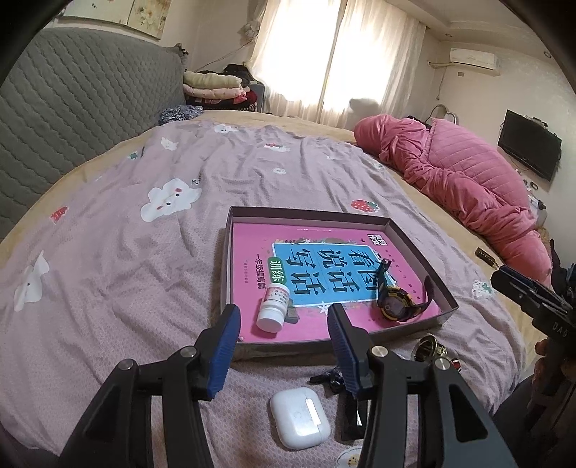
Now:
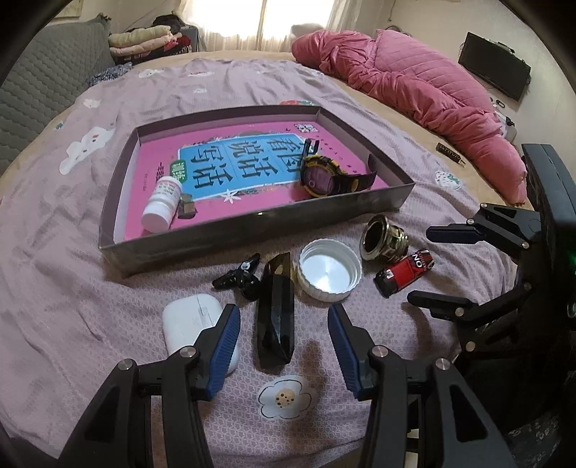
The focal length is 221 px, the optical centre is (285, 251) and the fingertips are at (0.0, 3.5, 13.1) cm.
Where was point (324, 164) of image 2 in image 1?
[401, 297]
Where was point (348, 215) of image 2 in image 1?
[408, 332]
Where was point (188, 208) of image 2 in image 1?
[291, 312]
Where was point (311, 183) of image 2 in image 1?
[387, 307]
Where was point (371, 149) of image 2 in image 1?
[428, 270]
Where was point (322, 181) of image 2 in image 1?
[396, 307]
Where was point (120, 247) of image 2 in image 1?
[246, 345]
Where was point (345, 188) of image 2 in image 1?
[411, 313]
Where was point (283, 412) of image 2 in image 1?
out of view
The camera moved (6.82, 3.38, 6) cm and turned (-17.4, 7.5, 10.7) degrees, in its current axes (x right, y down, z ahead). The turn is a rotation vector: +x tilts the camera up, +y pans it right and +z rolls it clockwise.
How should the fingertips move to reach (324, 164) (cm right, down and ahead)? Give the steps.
Same point in image 1: (401, 297)
Lens distortion: too large to triangulate
Depth ≈ 17.9 cm
Right of the camera ≈ 3.4 cm
Down from the camera ≈ -7.5 cm
Offset = (right, down, depth) - fingertips = (3.4, -7.5, 17.9) - (0.0, 3.5, 13.1) = (3.4, -11.0, 4.8) cm
Between the fingers? no
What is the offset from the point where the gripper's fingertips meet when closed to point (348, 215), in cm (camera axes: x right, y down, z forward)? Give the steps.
Same point in image 1: (408, 332)
Lens distortion: too large to triangulate
Depth ≈ 20.4 cm
Right of the camera ≈ 6.0 cm
Down from the camera ≈ -3.5 cm
Offset = (right, down, depth) - fingertips = (6.0, -3.5, 20.4) - (0.0, 3.5, 13.1) = (6.0, -7.0, 7.3) cm
Between the fingers? no
